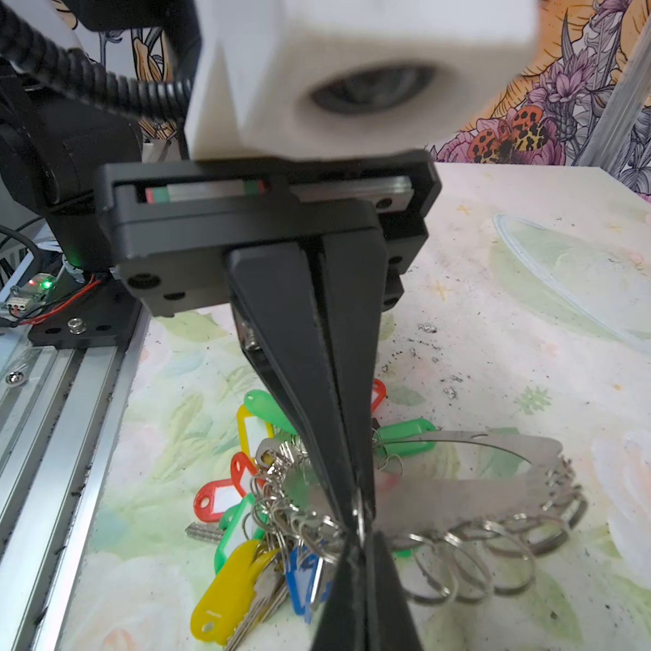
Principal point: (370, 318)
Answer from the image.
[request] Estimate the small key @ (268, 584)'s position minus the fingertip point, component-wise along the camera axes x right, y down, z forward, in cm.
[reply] -4.7, 6.1, 8.8
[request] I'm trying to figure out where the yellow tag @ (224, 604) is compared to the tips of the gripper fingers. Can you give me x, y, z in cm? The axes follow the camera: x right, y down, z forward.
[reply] -6.1, 5.7, 6.7
